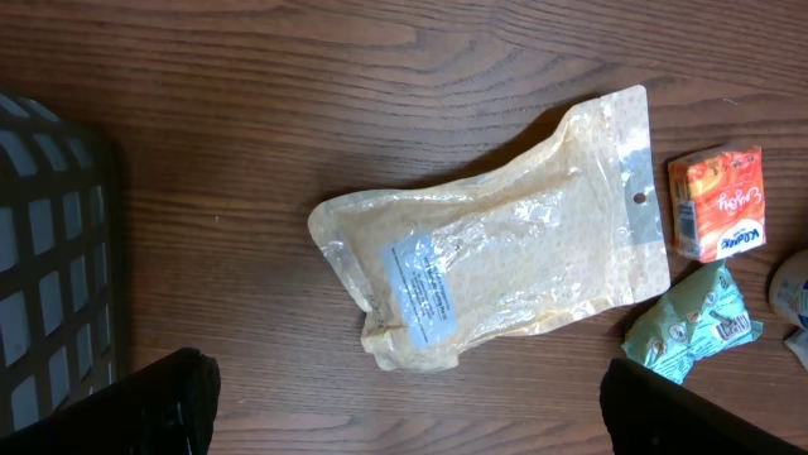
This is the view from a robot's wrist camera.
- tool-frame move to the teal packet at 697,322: 21.3 centimeters to the right; 11.9 centimeters down; 16.4 centimeters forward.
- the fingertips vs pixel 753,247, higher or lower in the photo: Lower.
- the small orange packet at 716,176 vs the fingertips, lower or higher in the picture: Higher.
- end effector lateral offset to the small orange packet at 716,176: 21.3 centimeters to the right.
